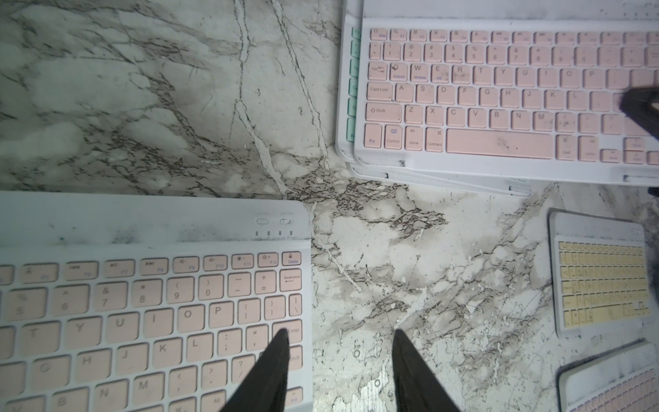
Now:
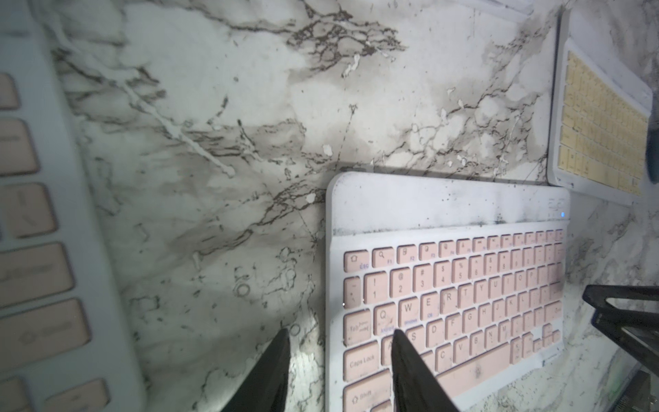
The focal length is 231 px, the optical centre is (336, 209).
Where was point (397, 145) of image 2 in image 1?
[440, 277]
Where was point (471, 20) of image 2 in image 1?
[488, 202]
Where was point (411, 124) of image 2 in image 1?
[449, 264]
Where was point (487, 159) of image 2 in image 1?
[499, 286]
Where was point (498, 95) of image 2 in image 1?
[507, 244]
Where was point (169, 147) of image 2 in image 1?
[338, 276]
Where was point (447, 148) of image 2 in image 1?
[471, 279]
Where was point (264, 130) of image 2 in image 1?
[375, 269]
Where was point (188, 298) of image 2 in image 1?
[334, 352]
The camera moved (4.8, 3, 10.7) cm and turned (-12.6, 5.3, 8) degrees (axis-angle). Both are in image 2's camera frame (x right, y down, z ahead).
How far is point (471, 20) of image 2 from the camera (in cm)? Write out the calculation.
Match in image 1: (488, 202)
Lens distortion: small, but non-square pixels can throw off triangulation
Estimated depth ~ 15.1 cm
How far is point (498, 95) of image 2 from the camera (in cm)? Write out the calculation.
Match in image 1: (507, 244)
Lens distortion: small, but non-square pixels can throw off triangulation
Estimated depth ~ 16.7 cm
